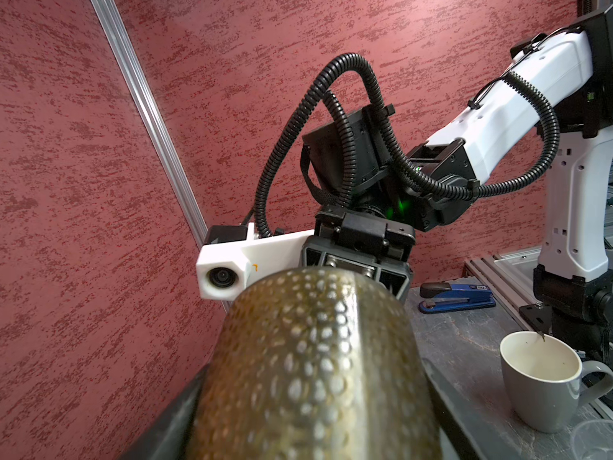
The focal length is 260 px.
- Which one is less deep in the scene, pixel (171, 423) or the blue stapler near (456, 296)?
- Going with pixel (171, 423).
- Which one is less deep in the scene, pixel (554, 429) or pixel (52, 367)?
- Going with pixel (554, 429).
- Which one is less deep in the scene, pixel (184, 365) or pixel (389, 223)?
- Going with pixel (389, 223).
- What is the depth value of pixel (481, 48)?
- Roughly 55.9 cm from the viewpoint.
